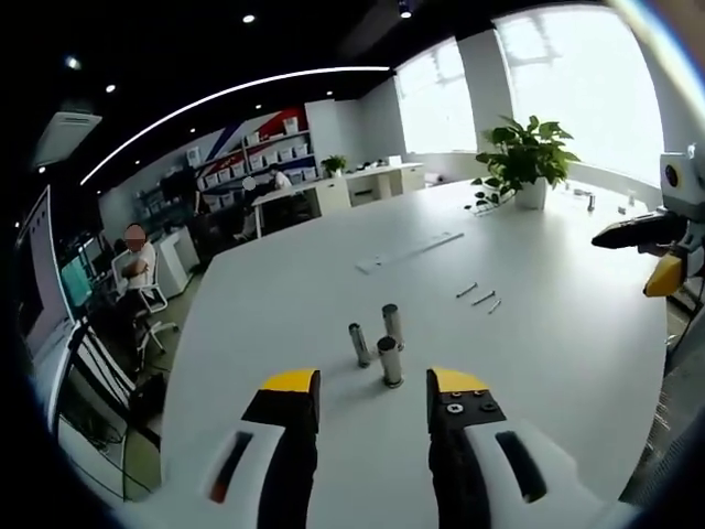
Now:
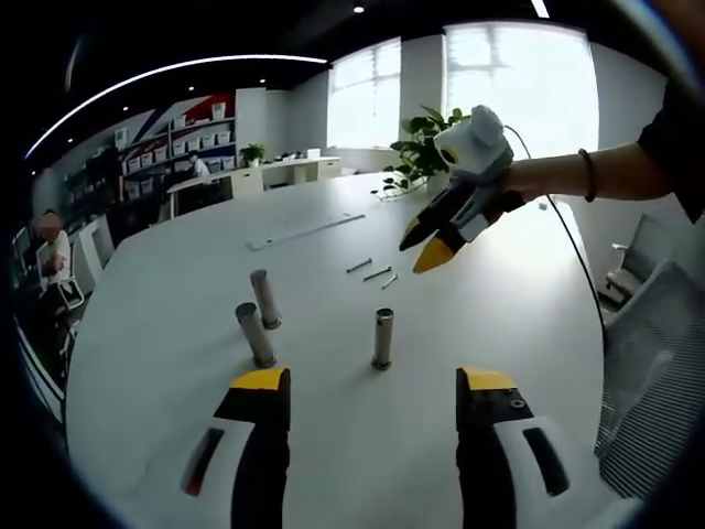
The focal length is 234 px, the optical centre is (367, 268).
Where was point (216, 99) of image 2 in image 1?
[286, 114]
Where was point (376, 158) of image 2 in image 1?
[457, 161]
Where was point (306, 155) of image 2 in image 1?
[388, 163]
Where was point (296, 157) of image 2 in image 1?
[378, 165]
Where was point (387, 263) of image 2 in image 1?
[491, 288]
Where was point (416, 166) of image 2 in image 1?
[504, 179]
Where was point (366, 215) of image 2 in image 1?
[464, 234]
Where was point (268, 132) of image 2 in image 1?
[344, 142]
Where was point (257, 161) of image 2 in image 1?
[339, 171]
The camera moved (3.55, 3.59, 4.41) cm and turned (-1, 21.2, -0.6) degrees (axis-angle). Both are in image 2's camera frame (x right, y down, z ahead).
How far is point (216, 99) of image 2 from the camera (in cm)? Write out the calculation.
In image 1: (286, 114)
Lens distortion: too large to triangulate
Depth ≈ 323.0 cm
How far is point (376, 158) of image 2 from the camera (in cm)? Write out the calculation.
In image 1: (457, 161)
Lens distortion: too large to triangulate
Depth ≈ 321.0 cm
